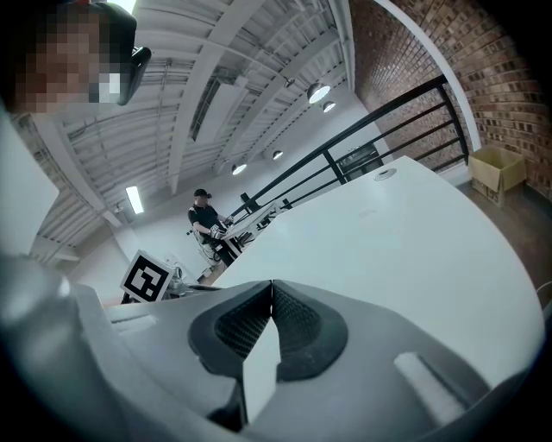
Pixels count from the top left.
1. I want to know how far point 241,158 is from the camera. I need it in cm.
513.9 cm
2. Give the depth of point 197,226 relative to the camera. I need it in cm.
166.7 cm
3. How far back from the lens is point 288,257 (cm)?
27.1 cm
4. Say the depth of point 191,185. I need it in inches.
152.1 in
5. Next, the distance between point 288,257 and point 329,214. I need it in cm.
15.0 cm
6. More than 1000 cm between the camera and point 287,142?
No
